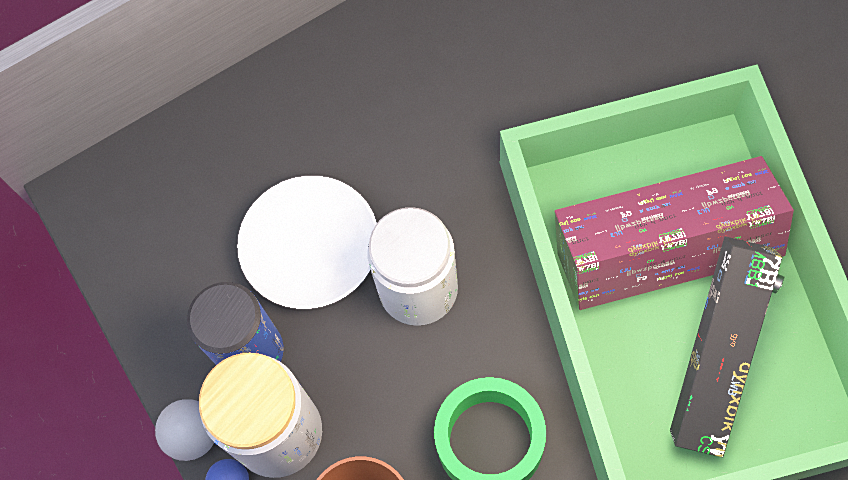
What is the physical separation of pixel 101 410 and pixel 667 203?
3.542 feet

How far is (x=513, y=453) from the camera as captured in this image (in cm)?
104.9

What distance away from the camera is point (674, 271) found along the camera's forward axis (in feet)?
3.444

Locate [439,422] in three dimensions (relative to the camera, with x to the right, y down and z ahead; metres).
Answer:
(0.014, 0.165, 1.015)

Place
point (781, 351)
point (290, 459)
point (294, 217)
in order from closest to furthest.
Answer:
point (290, 459) < point (781, 351) < point (294, 217)

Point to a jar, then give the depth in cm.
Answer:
[260,415], 92.5 cm

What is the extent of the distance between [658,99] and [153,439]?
3.384 ft

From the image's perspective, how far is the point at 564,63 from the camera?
3.906 ft

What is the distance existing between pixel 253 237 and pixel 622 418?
1.320ft

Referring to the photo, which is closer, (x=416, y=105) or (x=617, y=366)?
(x=617, y=366)

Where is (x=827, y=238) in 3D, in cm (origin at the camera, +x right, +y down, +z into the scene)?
(36.9, -0.1, 102.6)

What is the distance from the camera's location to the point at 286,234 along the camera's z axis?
3.729 feet

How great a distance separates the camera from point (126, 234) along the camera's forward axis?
1.152 metres

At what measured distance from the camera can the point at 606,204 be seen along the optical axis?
1.052 meters

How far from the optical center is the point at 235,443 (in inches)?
36.13

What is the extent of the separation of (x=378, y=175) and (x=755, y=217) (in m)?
0.378

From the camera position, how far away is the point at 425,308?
41.13 inches

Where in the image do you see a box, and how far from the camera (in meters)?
[724, 346], 0.980 meters

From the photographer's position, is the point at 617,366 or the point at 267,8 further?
the point at 267,8
